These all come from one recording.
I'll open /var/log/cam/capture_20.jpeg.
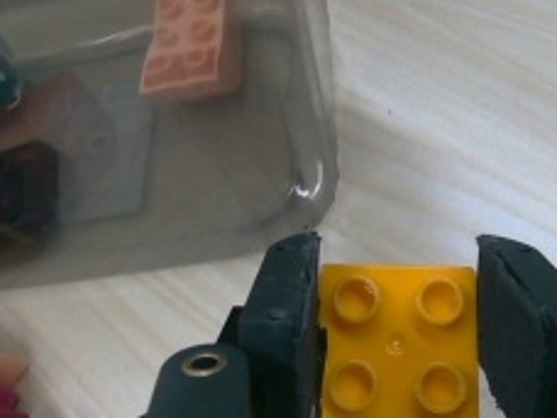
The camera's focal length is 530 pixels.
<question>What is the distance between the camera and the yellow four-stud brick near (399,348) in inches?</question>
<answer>3.6</answer>
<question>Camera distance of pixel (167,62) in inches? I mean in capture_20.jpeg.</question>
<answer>8.6</answer>
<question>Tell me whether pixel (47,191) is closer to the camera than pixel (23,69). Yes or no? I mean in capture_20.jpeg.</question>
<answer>yes</answer>
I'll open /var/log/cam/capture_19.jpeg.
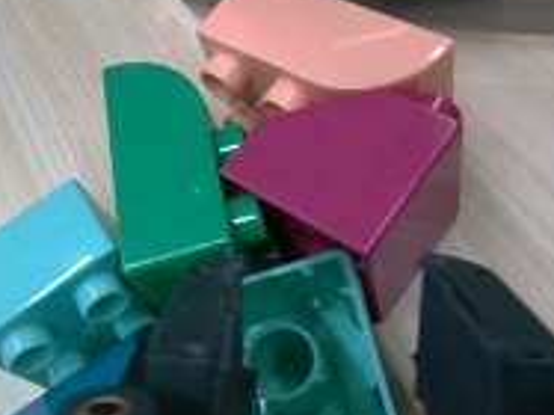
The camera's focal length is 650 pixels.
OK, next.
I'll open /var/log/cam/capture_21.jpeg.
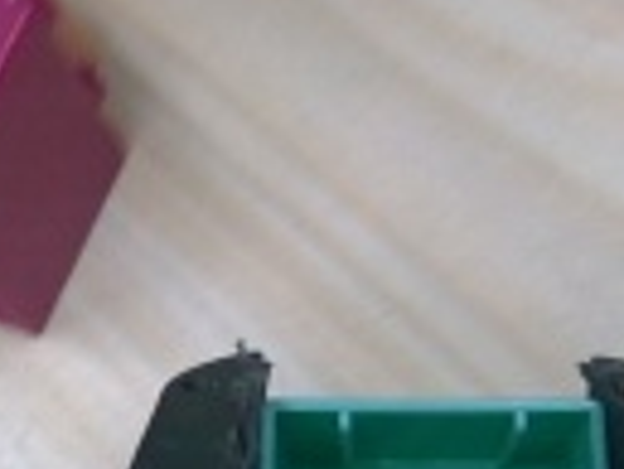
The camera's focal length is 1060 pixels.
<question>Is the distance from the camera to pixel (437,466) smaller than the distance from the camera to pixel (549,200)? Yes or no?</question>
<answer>yes</answer>
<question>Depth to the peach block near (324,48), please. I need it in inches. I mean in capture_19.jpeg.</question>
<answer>4.8</answer>
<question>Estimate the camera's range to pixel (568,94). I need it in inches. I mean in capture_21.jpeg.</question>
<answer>5.5</answer>
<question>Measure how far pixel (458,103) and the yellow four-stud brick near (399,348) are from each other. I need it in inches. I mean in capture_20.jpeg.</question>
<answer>5.4</answer>
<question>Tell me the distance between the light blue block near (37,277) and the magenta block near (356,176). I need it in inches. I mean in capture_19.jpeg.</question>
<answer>2.3</answer>
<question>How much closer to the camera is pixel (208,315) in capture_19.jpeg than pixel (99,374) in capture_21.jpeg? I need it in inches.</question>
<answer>2.3</answer>
